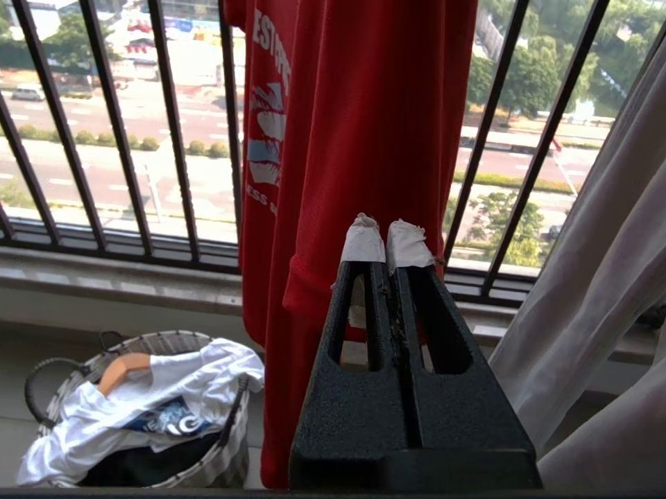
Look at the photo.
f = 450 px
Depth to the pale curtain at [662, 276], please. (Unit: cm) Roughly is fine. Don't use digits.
Forty-two centimetres

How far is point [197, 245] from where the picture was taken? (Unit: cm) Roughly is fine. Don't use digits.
One hundred twenty centimetres

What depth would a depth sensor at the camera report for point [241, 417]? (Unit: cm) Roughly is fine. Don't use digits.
Eighty-eight centimetres

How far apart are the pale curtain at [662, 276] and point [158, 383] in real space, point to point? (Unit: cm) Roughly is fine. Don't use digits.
Ninety centimetres

